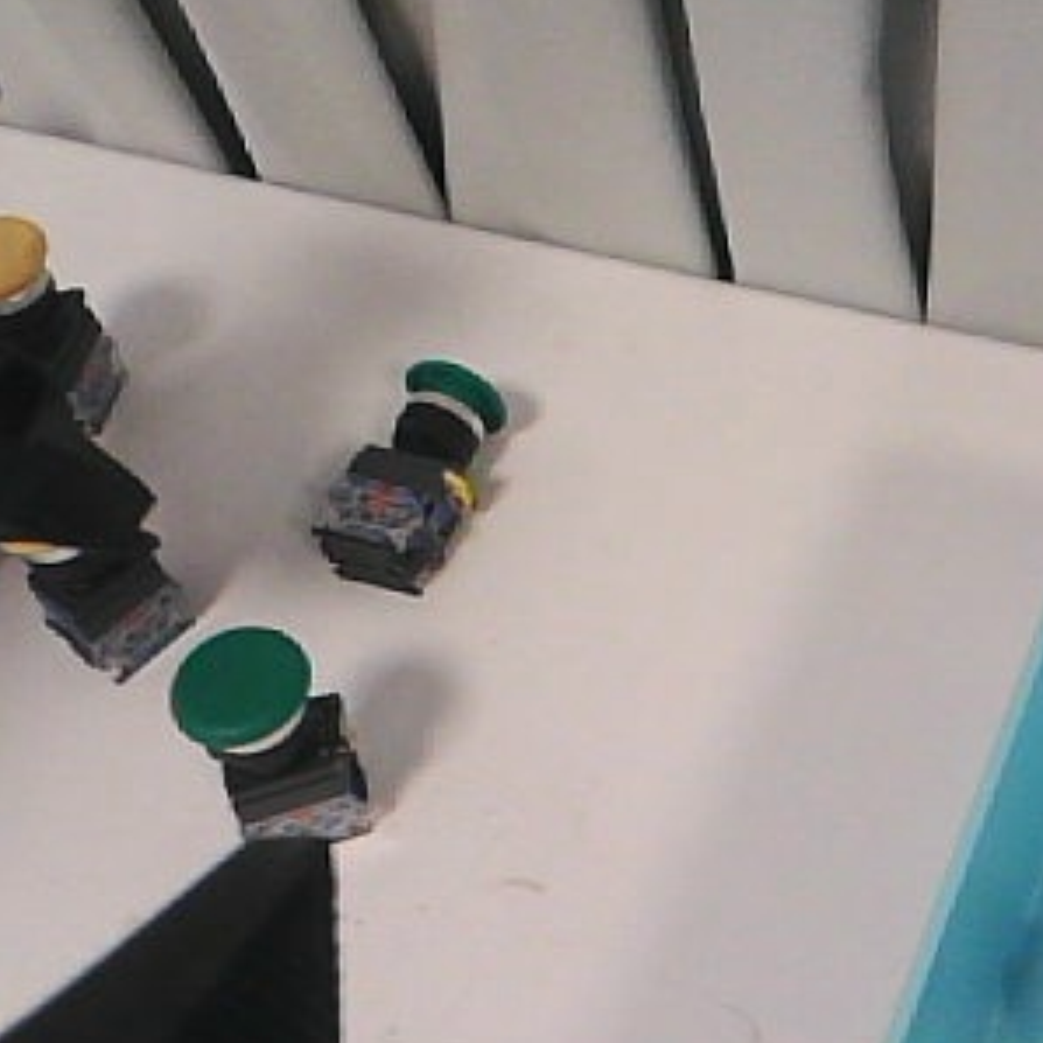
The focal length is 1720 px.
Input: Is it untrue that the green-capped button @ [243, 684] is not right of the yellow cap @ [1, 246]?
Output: yes
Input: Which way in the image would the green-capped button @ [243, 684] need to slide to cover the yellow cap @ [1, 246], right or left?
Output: left
